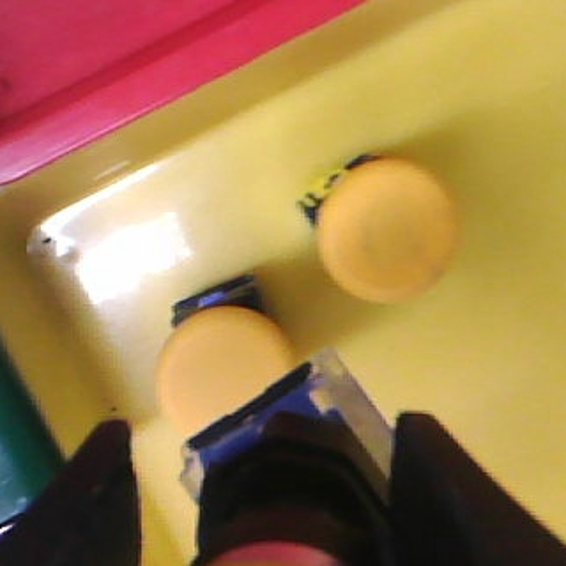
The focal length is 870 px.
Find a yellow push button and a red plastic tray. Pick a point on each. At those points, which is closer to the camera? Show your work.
Yellow push button: at (386, 216), depth ≈ 22.9 cm
Red plastic tray: at (2, 48), depth ≈ 29.9 cm
Compare the depths: 22.9 < 29.9
Answer: yellow push button
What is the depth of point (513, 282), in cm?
30.4
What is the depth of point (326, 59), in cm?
29.0
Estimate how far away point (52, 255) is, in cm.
29.9
